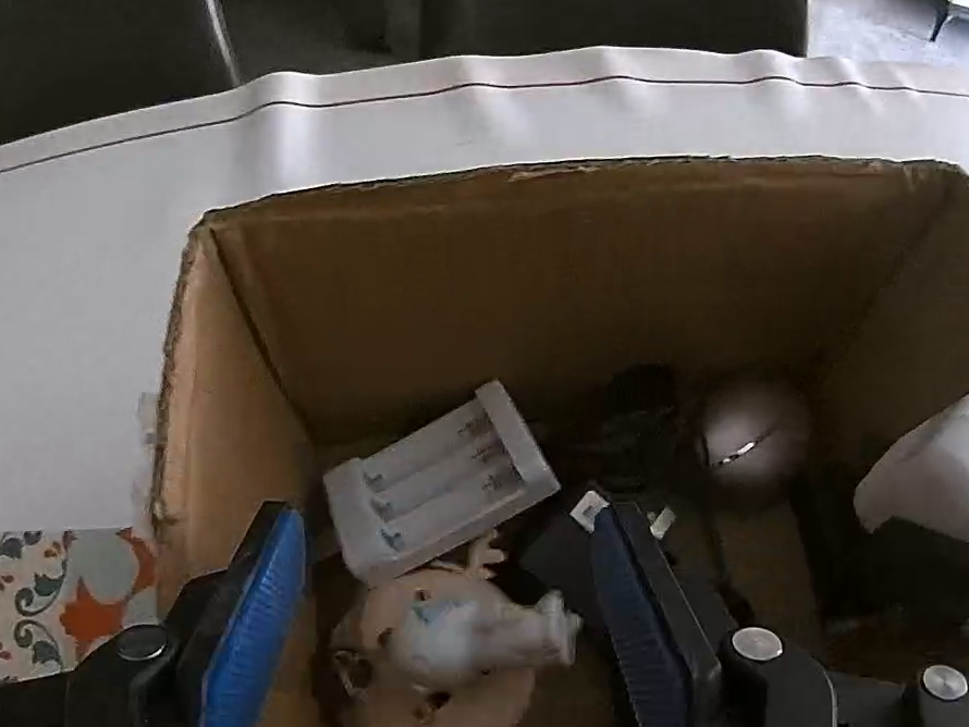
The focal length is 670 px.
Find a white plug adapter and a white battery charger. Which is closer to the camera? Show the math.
White plug adapter: at (967, 478), depth ~ 10.5 cm
White battery charger: at (438, 478), depth ~ 22.9 cm
Depths: 10.5 < 22.9
Closer: white plug adapter
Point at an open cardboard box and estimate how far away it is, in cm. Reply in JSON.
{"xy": [237, 393], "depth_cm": 17.2}
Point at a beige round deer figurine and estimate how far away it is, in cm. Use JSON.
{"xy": [444, 719], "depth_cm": 18.8}
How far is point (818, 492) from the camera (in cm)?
24.7
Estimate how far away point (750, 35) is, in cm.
56.7
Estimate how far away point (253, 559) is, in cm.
9.7
